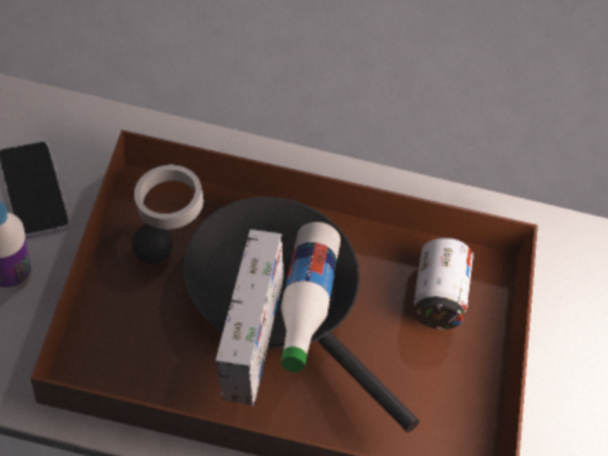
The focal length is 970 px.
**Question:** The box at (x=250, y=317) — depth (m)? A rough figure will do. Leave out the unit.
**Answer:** 1.2

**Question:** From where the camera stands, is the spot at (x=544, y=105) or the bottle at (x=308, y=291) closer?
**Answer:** bottle at (x=308, y=291)

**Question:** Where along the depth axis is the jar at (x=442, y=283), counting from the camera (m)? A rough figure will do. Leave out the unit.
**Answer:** 1.3

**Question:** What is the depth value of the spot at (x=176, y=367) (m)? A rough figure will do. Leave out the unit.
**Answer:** 1.3

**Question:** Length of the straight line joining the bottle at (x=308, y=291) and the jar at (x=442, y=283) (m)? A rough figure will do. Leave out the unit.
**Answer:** 0.2

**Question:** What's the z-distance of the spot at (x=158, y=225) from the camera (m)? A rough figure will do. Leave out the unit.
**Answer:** 1.3

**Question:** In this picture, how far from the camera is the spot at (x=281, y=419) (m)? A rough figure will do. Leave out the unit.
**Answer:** 1.2

